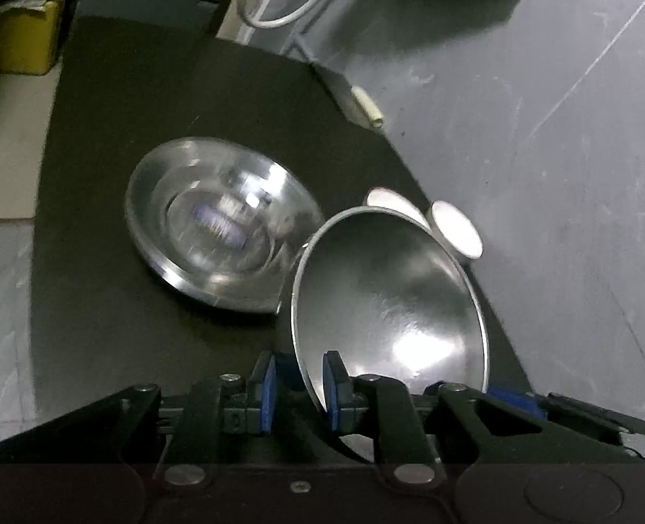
Ranking the surface at <213, 229> and the surface at <189, 26> by depth, the farther comes out as the surface at <189, 26>.
The surface at <294, 219> sits deeper in the scene than the surface at <446, 338>, by thirteen centimetres.
Between the surface at <511, 50> and the surface at <216, 303>, the one closer to the camera is the surface at <216, 303>.
The camera is separated from the surface at <118, 145> by thirty-one centimetres.
